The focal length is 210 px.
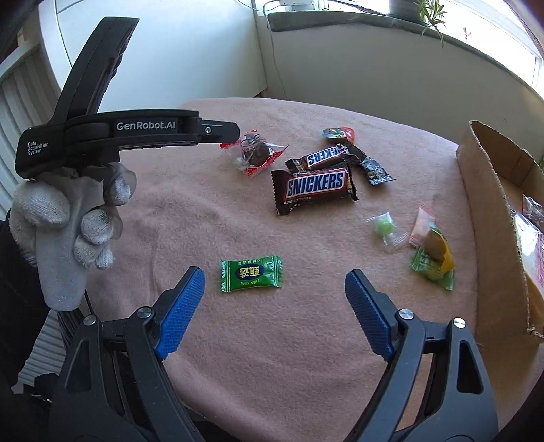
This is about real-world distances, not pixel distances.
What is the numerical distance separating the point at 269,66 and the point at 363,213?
0.732 m

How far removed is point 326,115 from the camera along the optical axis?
0.953 feet

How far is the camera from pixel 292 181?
0.182 m

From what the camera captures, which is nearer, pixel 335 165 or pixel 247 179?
pixel 335 165

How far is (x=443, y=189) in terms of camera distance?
17.6 centimetres

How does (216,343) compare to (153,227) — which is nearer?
(216,343)

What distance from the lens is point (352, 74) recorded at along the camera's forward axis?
1.737 feet

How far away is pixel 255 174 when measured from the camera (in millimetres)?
227

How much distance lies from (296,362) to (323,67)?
753 millimetres

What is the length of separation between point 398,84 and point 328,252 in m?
0.640

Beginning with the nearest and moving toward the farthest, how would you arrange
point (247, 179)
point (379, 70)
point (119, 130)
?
point (119, 130) → point (247, 179) → point (379, 70)

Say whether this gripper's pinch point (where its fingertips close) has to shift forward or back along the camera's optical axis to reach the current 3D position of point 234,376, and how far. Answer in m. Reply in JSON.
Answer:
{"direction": "back", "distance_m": 0.020}

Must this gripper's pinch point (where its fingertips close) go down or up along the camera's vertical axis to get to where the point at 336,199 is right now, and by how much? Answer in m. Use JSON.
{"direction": "up", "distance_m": 0.051}

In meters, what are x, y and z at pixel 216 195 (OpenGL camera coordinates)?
(-0.061, 0.020, -0.216)

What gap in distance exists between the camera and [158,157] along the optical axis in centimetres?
28.8

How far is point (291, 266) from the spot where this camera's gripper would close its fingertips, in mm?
31

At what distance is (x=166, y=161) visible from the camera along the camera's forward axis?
0.907ft

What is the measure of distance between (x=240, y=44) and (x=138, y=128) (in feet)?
2.230

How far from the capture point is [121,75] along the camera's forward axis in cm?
27.8

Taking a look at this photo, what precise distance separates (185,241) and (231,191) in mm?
72

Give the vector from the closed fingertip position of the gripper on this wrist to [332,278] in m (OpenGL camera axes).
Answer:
(0.043, -0.011, -0.017)

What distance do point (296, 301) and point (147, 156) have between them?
12.70 inches

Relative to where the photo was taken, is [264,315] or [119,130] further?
[264,315]

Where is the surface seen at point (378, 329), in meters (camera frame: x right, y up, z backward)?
(0.043, -0.047, -0.068)

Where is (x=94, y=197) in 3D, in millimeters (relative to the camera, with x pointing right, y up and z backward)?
(-127, 12, -108)

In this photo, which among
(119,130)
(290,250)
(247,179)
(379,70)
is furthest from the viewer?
(379,70)

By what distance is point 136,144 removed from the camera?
9.3cm
